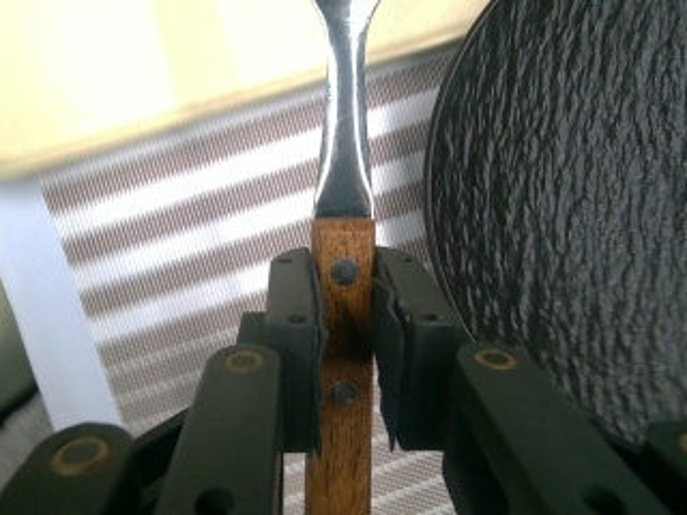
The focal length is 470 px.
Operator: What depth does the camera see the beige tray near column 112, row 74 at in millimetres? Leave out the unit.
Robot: 181
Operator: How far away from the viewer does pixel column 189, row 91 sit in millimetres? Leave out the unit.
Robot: 185
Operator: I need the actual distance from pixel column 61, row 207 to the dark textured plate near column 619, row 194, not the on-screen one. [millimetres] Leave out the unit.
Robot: 229
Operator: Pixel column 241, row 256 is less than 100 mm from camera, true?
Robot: Nope.
